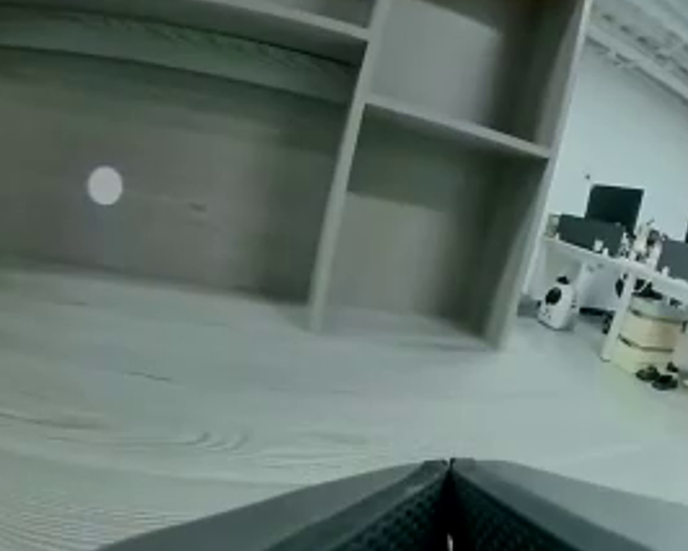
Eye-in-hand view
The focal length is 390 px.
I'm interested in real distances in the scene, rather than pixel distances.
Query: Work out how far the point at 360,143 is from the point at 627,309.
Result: ~8.7 feet
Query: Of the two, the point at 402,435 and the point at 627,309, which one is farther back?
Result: the point at 627,309
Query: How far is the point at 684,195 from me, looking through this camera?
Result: ~10.5 feet
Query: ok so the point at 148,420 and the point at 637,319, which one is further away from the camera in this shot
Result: the point at 637,319
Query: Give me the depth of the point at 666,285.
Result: ~6.3 feet
